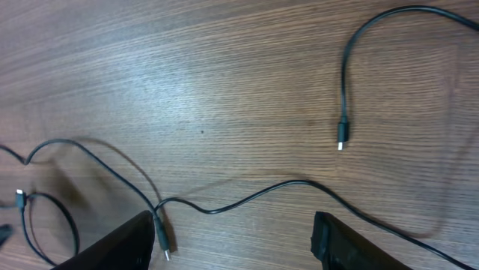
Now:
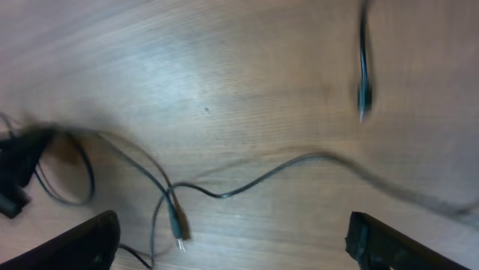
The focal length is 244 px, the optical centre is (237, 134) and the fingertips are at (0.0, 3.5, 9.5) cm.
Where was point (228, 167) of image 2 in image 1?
[217, 186]
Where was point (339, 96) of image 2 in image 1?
[321, 129]
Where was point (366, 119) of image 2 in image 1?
[343, 151]
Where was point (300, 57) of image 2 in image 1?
[289, 93]
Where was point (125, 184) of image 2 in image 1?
[111, 197]
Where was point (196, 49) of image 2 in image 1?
[198, 78]
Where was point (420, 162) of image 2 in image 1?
[387, 192]
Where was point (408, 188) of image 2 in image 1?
[377, 215]
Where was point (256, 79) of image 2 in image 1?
[249, 110]
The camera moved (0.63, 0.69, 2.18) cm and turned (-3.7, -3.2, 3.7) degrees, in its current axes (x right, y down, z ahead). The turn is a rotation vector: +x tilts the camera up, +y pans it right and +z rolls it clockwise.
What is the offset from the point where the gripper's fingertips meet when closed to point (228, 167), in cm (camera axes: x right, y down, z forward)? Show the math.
Match in image 1: (217, 186)
Lens distortion: small
With the camera's turn undone = (217, 186) rotated by (3.7, 3.2, -3.7) degrees = (234, 170)
Shift in x = 234 − 228 = 6 px, too small to triangulate
Depth ≈ 23.1 cm
Right of the camera = (x − centre x) × depth / focal length = (228 − 237) × 23.1 / 244 = -0.9 cm
Down from the camera = (y − centre y) × depth / focal length = (167 − 134) × 23.1 / 244 = 3.1 cm
From the fingertips = (right, down, depth) − fingertips = (-0.9, 3.1, 23.1) − (0.0, 3.5, 9.5) = (-0.9, -0.4, 13.6) cm
Would the fingertips close on that exact spot? no
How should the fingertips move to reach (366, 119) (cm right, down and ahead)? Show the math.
Match in image 1: (343, 151)
Lens distortion: small
With the camera's turn undone = (343, 151) rotated by (3.7, 3.2, -3.7) degrees = (360, 128)
Shift in y = 128 − 119 = 9 px, too small to triangulate
Depth ≈ 17.9 cm
Right of the camera = (x − centre x) × depth / focal length = (366 − 237) × 17.9 / 244 = 9.5 cm
Down from the camera = (y − centre y) × depth / focal length = (119 − 134) × 17.9 / 244 = -1.1 cm
From the fingertips = (right, down, depth) − fingertips = (9.5, -1.1, 17.9) − (0.0, 3.5, 9.5) = (9.5, -4.6, 8.4) cm
Would the fingertips close on that exact spot? no
